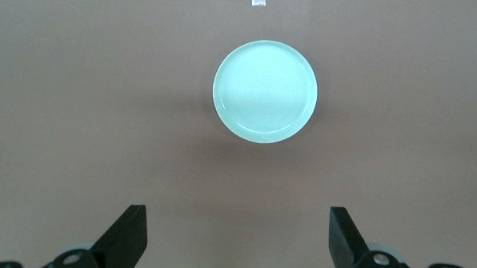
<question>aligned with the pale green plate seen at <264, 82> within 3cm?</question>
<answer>No.</answer>
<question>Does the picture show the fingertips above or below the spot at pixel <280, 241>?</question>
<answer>Above.</answer>
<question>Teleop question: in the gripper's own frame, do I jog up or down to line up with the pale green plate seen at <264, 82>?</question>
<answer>Up.</answer>
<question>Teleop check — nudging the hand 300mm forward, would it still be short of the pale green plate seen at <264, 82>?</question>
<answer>Yes.</answer>
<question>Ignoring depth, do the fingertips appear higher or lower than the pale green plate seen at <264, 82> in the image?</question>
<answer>Lower.</answer>
